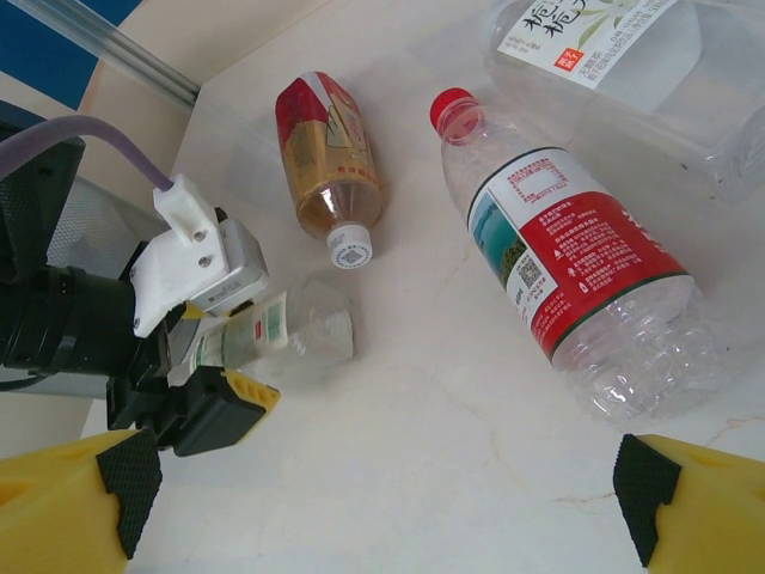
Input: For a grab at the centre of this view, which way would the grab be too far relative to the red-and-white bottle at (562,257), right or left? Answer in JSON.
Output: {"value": "left"}
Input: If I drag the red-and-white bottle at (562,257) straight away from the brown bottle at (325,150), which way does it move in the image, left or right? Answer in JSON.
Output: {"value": "right"}
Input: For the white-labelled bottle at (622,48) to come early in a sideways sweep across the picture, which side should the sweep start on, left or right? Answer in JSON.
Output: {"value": "right"}
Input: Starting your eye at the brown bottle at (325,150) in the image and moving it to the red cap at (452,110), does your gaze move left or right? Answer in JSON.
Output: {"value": "right"}
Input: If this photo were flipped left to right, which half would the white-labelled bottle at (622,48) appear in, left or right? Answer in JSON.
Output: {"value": "left"}
